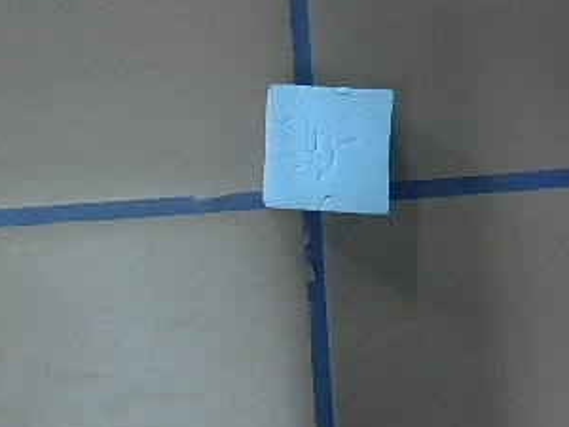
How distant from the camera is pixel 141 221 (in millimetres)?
482

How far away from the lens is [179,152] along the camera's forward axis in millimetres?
479

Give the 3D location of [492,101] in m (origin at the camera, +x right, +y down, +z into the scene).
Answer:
(0.112, -0.061, 0.479)

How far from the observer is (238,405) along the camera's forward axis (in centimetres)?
49.1

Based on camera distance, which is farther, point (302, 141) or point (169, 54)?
point (169, 54)

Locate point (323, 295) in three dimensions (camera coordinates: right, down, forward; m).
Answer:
(0.021, 0.045, 0.487)

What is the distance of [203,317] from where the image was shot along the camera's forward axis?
487mm

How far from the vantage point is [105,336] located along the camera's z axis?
1.597 ft

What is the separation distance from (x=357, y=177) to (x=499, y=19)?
129 mm

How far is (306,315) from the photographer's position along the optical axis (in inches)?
19.20

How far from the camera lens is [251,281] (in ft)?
1.593

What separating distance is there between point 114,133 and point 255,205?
3.41 inches

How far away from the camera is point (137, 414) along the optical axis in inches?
19.33

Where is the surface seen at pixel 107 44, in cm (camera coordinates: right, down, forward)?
(-9.7, -9.2, 47.3)

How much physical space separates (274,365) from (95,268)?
0.370 feet

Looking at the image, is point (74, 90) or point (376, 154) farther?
point (74, 90)

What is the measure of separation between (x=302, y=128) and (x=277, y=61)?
7.1 centimetres

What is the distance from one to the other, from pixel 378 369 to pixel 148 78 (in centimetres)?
20.4

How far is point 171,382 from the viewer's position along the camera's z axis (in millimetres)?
490

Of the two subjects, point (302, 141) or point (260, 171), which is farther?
point (260, 171)

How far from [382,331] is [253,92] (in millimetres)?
149
